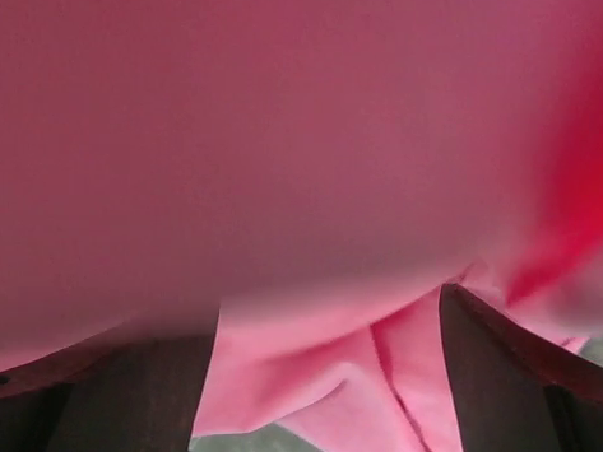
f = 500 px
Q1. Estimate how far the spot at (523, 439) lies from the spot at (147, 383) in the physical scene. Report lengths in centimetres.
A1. approximately 7.0 centimetres

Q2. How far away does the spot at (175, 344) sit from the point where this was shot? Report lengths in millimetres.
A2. approximately 115 millimetres

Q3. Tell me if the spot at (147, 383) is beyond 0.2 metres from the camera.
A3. no

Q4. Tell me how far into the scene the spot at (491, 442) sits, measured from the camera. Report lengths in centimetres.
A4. approximately 9.2 centimetres

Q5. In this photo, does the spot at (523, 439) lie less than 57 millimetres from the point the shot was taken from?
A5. no

